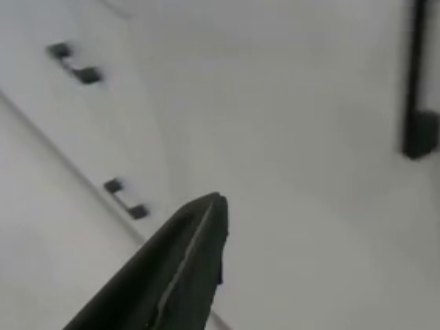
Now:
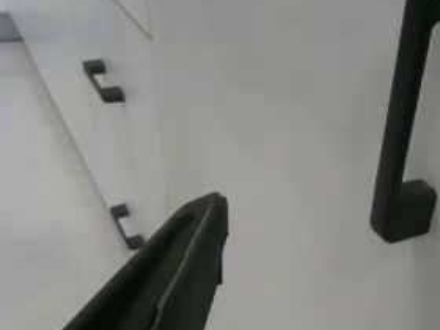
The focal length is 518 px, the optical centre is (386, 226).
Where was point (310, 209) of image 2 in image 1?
[330, 149]
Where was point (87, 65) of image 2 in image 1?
[52, 50]
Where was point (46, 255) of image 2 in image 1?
[42, 241]
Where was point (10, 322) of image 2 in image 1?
[31, 309]
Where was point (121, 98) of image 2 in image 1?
[98, 77]
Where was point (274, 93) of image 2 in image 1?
[280, 56]
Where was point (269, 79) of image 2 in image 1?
[273, 45]
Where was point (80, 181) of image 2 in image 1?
[51, 165]
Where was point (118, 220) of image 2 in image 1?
[114, 194]
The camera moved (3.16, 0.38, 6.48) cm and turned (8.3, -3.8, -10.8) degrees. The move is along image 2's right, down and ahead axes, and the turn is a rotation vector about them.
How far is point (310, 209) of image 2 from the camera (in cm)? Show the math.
Match in image 1: (330, 149)
Lens distortion: small
Without the rotation = (330, 149) rotated by (-8.3, 3.8, 10.8) degrees = (373, 219)
Parallax in x = 373 - 310 = 63 px
Pixels from centre = 373 - 386 = -13 px
Depth = (focal length * move right - pixels from centre * move ahead) / parallax = (518 * 3.16 - (-13) * 6.48) / 63 = (1636.88 - (-84.24)) / 63 = 1721.12 / 63 = 27.3 cm
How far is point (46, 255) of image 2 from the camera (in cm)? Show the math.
Match in image 1: (42, 241)
Lens distortion: small
Without the rotation = (42, 241) rotated by (-8.3, 3.8, 10.8) degrees = (84, 255)
Parallax in x = 84 - 46 = 38 px
Pixels from centre = 84 - 386 = -302 px
Depth = (focal length * move right - pixels from centre * move ahead) / parallax = (518 * 3.16 - (-302) * 6.48) / 38 = (1636.88 - (-1956.96)) / 38 = 3593.84 / 38 = 94.6 cm
